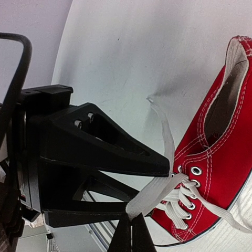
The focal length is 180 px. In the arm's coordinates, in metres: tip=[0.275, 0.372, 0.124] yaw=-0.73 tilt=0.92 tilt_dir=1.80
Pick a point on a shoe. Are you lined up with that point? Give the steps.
Shoe: at (236, 136)
Where the gripper would land if lowered straight down: (194, 188)
Error right in the image ≈ 0.031 m
Error up in the image ≈ 0.043 m
Image right, in the arm's axes = (cos(yaw), sin(yaw)) = (cos(-0.73), sin(-0.73)) = (0.745, -0.667)
Image up, in the arm's axes = (-sin(yaw), cos(yaw)) = (0.667, 0.745)
Move = error right × image right + error up × image up = 0.031 × (0.745, -0.667) + 0.043 × (0.667, 0.745) = (0.052, 0.011) m
Target = tip + move = (0.275, 0.372) + (0.052, 0.011) = (0.327, 0.383) m
Distance to move = √(0.052² + 0.011²) = 0.053 m
Lined up (within 0.02 m)? 0.053 ≥ 0.02, so no
